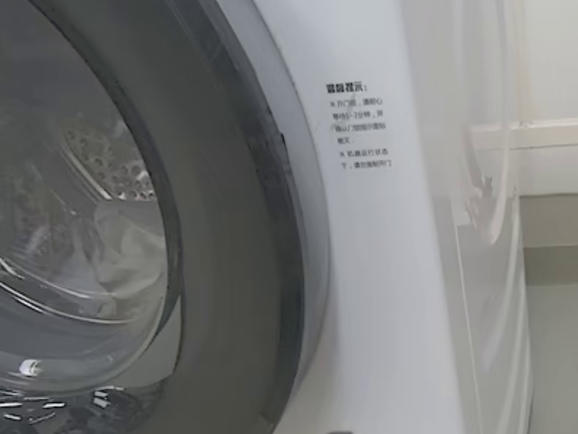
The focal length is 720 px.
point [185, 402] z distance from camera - 448 mm.
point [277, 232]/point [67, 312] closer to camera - Point [277, 232].
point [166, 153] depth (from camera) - 393 mm.
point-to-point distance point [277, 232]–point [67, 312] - 222 mm.
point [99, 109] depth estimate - 434 mm.
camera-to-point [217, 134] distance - 364 mm.
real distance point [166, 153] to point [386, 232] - 117 mm.
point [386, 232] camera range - 394 mm.
